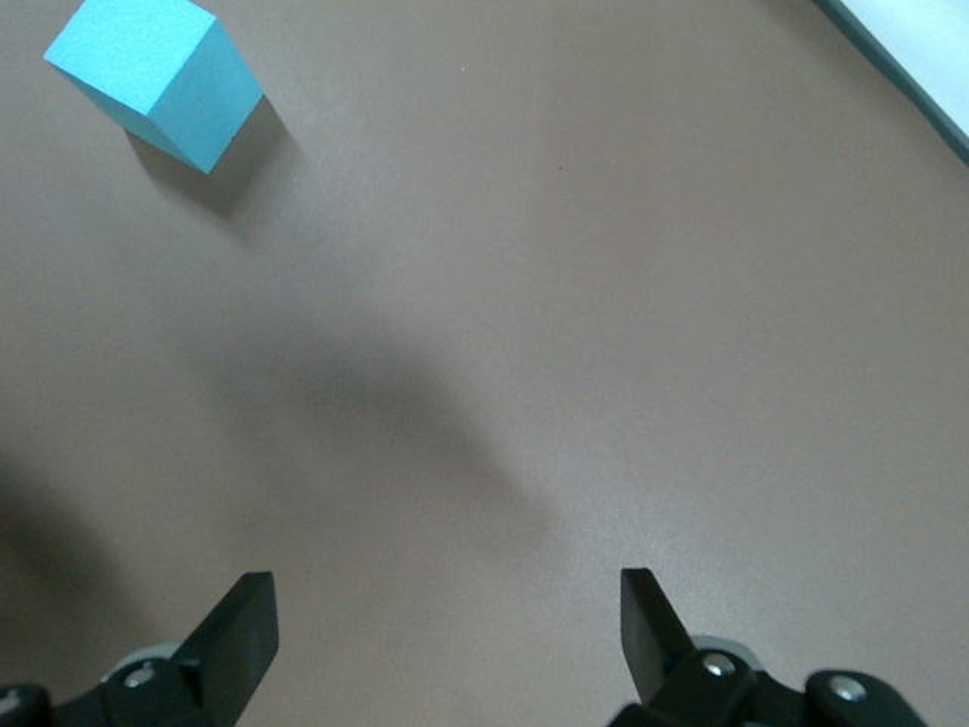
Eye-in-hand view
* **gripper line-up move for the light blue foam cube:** Left by 0.14 m and up by 0.19 m.
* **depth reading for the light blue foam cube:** 0.27 m.
